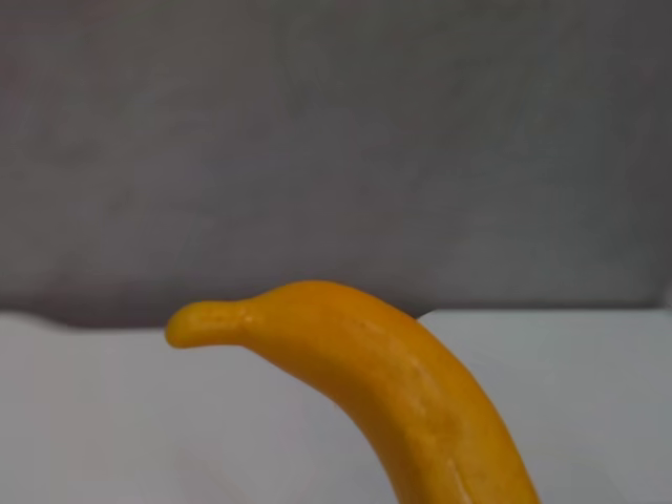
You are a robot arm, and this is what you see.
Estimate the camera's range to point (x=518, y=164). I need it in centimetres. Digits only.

56

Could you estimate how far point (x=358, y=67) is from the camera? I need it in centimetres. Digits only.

46

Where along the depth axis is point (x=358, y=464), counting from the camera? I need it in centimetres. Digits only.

44

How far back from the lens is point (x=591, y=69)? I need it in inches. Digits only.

20

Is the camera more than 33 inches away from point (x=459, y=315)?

No

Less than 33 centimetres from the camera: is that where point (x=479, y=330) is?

No

